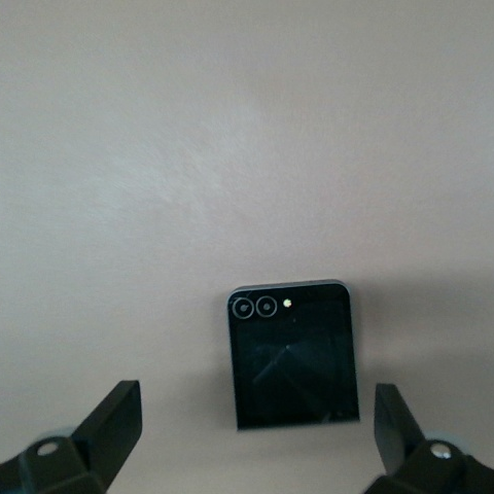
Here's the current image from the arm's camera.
Q1. open gripper how much for the small black flip phone @ (292, 355) in cm? Tell me briefly.
A1. Probably around 7.0 centimetres.

